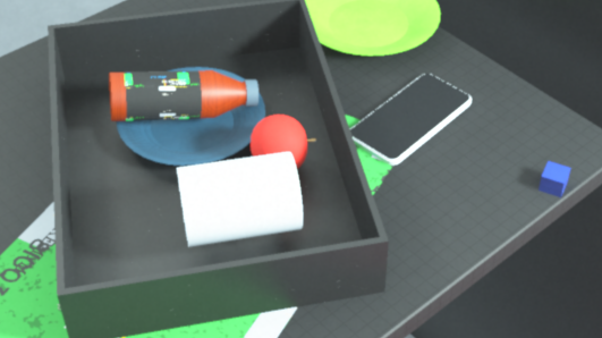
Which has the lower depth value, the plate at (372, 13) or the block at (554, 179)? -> It's the block.
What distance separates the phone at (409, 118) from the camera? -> 117.0 cm.
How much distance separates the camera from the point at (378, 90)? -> I'd say 121.9 cm.
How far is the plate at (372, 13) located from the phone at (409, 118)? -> My estimate is 21.3 cm.
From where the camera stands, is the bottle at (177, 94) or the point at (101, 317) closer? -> The point at (101, 317) is nearer the lens.
